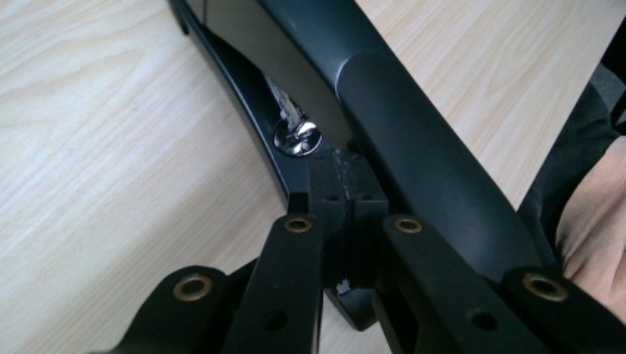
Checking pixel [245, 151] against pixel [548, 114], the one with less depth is pixel [245, 151].
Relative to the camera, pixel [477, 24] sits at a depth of 25.2 cm.
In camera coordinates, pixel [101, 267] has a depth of 14.7 cm.
